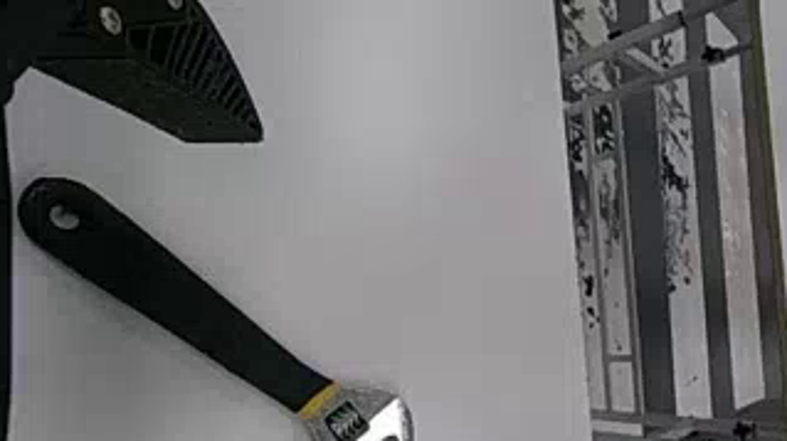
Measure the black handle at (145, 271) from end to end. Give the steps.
Real span ≈ 13.0 cm
Opposite edges: (25, 191), (320, 388)
Span in pixels = √((320 - 25)² + (388 - 191)²) = 355 px
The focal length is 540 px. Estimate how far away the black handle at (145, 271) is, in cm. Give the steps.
Distance = focal length × real span / span in pixels = 540 × 13.0 / 355 = 19.8 cm
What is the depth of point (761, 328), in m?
3.21
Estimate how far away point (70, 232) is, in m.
0.18
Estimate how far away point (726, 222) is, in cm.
291.4
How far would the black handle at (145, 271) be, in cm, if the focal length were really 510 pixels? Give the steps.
Distance = focal length × real span / span in pixels = 510 × 13.0 / 355 = 18.7 cm
